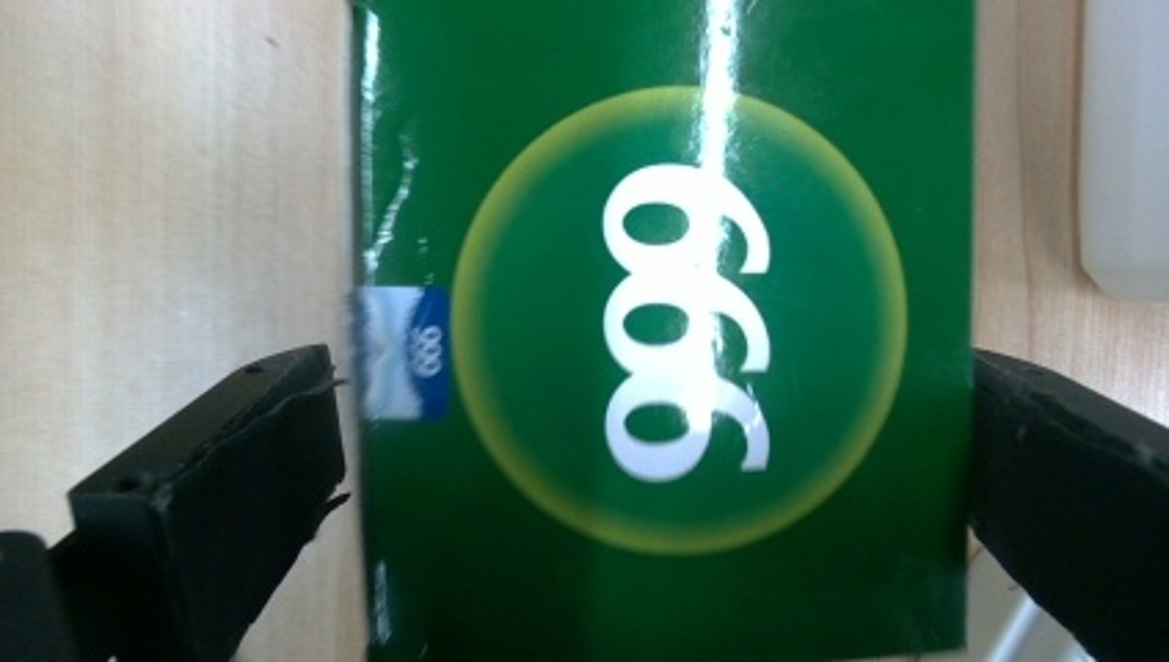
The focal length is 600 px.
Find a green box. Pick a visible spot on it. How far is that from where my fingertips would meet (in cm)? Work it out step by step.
Where the fingertips would meet: at (630, 376), depth ≈ 11.2 cm
Green box: at (663, 324), depth ≈ 6.9 cm
Forward = object depth - fingertip depth = 6.9 - 11.2 = -4.3 cm
Right of the fingertips ≈ 0.0 cm
Down from the fingertips ≈ -0.9 cm
Total distance = √(forward² + right² + down²) = √((-4.3)² + 0.0² + (-0.9)²) = 4.4 cm
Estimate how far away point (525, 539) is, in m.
0.070
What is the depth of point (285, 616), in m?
0.144
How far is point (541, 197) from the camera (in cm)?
6.8
